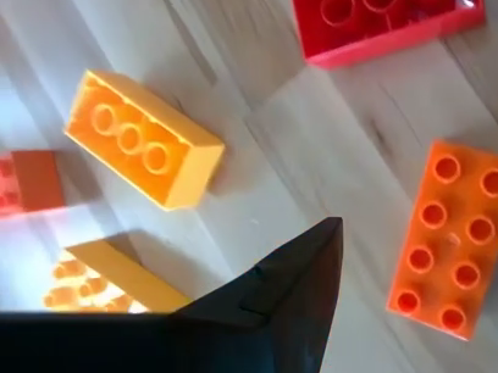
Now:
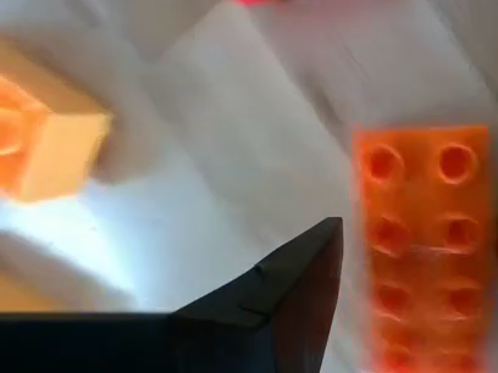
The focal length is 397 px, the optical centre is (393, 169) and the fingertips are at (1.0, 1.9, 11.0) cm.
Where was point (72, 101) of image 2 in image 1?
[202, 137]
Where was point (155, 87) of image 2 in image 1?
[257, 126]
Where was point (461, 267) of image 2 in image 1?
[482, 254]
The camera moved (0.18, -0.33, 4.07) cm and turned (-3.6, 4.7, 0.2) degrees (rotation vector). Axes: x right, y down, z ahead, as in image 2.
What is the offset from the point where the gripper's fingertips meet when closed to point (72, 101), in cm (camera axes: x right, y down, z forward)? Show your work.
In image 1: (202, 137)
Lens distortion: small
With the camera's turn undone = (202, 137) rotated by (3.6, -4.7, -0.2) degrees = (158, 110)
Disparity in x = 158 − 72 = 86 px
Pixels from centre = 158 − 393 = -235 px
Depth = (focal length × move right − pixels from centre × move ahead) / disparity = (397 × 0.18 − (-235) × 4.07) / 86 = (71.46 − (-956.45)) / 86 = 1027.91 / 86 = 12.0 cm
Right of the camera = (x − centre x) × depth / focal length = (72 − 393) × 12.0 / 397 = -9.7 cm
Down from the camera = (y − centre y) × depth / focal length = (101 − 169) × 12.0 / 397 = -2.1 cm
From the fingertips = (right, down, depth) − fingertips = (-9.7, -2.1, 12.0) − (1.0, 1.9, 11.0) = (-10.7, -4.0, 1.0) cm
If I closed now, would that point be between the fingertips? no
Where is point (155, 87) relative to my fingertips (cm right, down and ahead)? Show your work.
In image 1: (257, 126)
Lens distortion: small
With the camera's turn undone = (257, 126) rotated by (3.6, -4.7, -0.2) degrees = (218, 99)
Disparity in x = 218 − 155 = 63 px
Pixels from centre = 218 − 393 = -175 px
Depth = (focal length × move right − pixels from centre × move ahead) / disparity = (397 × 0.18 − (-175) × 4.07) / 63 = (71.46 − (-712.25)) / 63 = 783.71 / 63 = 12.4 cm
Right of the camera = (x − centre x) × depth / focal length = (155 − 393) × 12.4 / 397 = -7.4 cm
Down from the camera = (y − centre y) × depth / focal length = (87 − 169) × 12.4 / 397 = -2.6 cm
From the fingertips = (right, down, depth) − fingertips = (-7.4, -2.6, 12.4) − (1.0, 1.9, 11.0) = (-8.4, -4.5, 1.4) cm
If I closed now, would that point be between the fingertips? no
